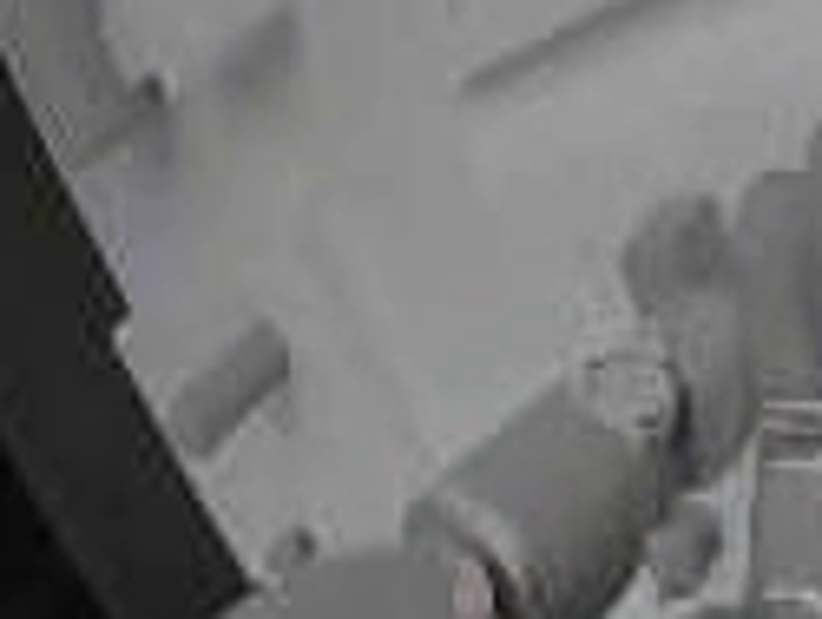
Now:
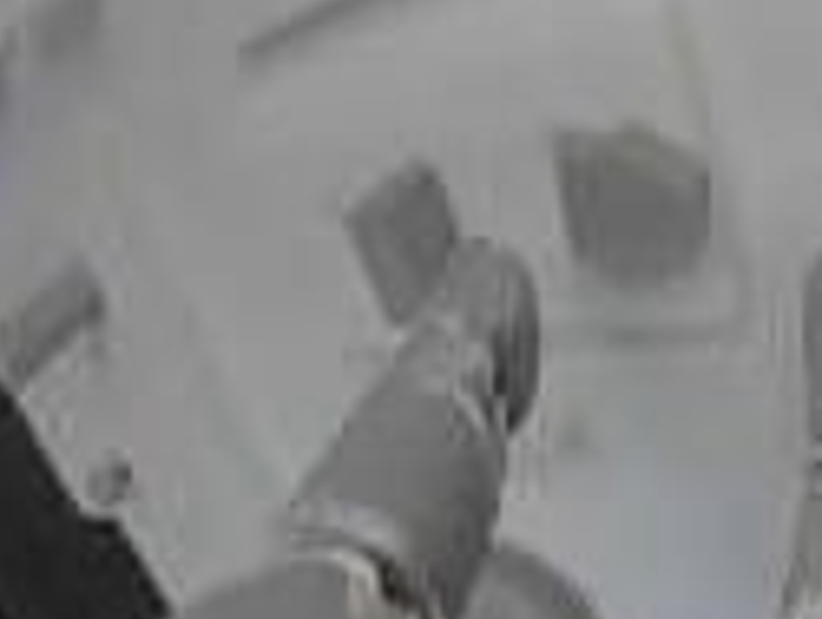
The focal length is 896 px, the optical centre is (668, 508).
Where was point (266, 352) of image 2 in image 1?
[488, 414]
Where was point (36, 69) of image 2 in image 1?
[219, 113]
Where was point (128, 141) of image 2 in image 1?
[327, 189]
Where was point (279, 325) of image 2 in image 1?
[506, 385]
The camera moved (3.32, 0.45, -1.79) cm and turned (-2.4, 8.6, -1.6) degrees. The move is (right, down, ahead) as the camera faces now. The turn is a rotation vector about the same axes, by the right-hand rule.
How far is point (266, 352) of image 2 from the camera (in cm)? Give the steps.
Match in image 1: (488, 414)
Lens distortion: too large to triangulate
Depth ≈ 23.1 cm
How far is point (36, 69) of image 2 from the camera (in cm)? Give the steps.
Match in image 1: (219, 113)
Lens distortion: too large to triangulate
Depth ≈ 20.9 cm
